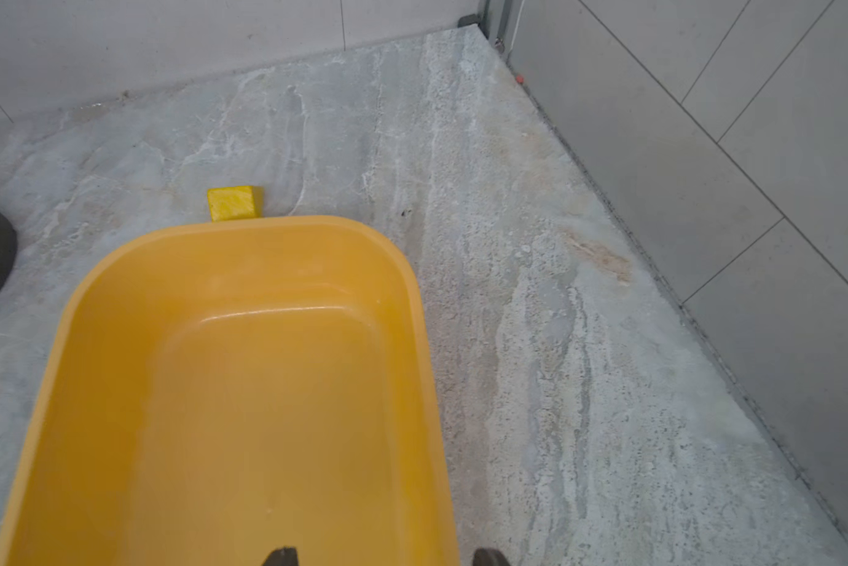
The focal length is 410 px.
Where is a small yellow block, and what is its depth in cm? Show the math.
Position in the image: (234, 203)
Opposite edges: (208, 205), (262, 200)
Size in pixels = √((262 − 208)² + (205 − 200)²) = 54 px
Physical size ≈ 3.6 cm
Distance = focal length × physical size ÷ size in pixels = 410 × 3.6 ÷ 54 = 27.3 cm
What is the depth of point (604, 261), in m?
0.28
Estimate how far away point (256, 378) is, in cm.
24.7
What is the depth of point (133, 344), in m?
0.23
